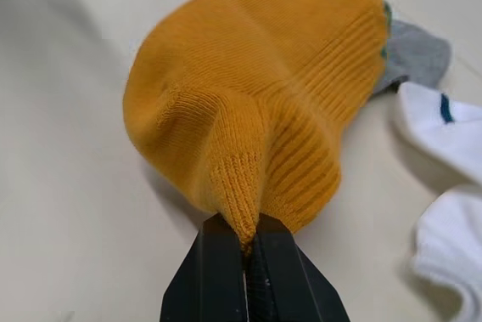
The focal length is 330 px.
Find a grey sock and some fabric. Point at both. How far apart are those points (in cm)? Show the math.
Grey sock: pixel (418, 56), depth ≈ 20.6 cm
Fabric: pixel (249, 82), depth ≈ 10.6 cm
Difference in the image plane ≈ 12.7 cm
Depth difference = 20.6 - 10.6 = 10.0 cm
Total distance = √(difference in the image plane² + depth difference²) = √(12.7² + 10.0²) = 16.2 cm
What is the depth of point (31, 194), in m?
0.128
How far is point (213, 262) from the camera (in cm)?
6.8
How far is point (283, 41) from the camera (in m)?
0.137
